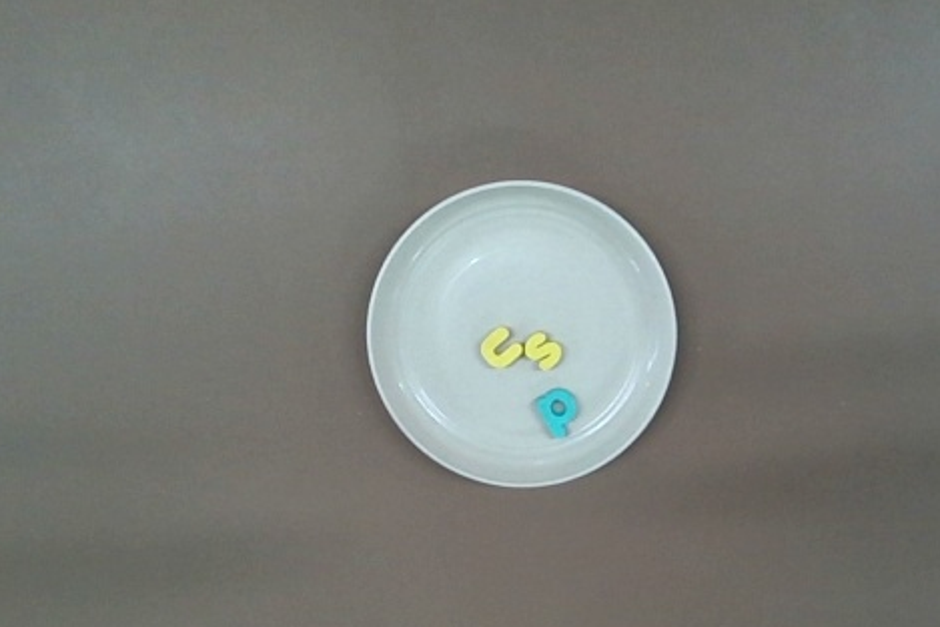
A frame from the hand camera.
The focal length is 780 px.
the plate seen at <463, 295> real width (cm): 20.1
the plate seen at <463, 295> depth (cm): 51.0
